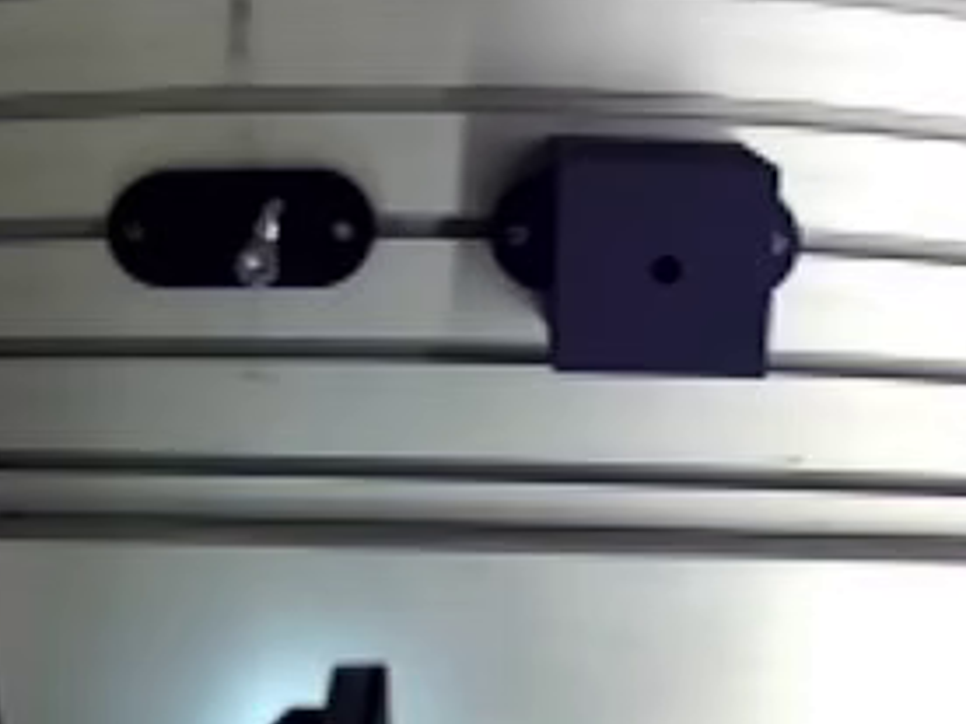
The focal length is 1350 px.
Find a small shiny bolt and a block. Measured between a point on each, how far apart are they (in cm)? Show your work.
Small shiny bolt: at (264, 239), depth ≈ 47.1 cm
Block: at (659, 253), depth ≈ 44.2 cm
Difference across the image ≈ 13.8 cm
Depth difference = 47.1 − 44.2 = 2.9 cm
Total distance = √(difference across the image² + depth difference²) = √(13.8² + 2.9²) = 14.1 cm
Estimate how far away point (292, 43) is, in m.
0.482
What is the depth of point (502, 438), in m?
0.543
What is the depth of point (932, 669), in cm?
56.9
